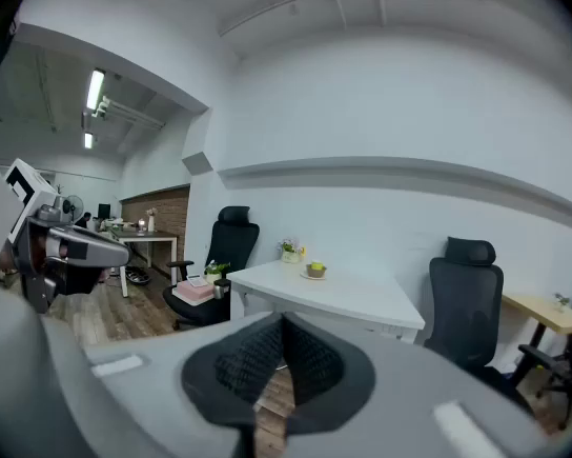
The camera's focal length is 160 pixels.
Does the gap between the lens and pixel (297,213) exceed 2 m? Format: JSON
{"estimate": false}
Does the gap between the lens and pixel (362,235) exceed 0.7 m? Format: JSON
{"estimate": true}
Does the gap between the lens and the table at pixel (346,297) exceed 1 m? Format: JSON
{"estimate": false}
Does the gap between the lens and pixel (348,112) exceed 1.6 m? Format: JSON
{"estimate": false}
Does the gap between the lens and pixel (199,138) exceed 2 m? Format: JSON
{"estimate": false}
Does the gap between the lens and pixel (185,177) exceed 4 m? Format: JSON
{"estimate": false}
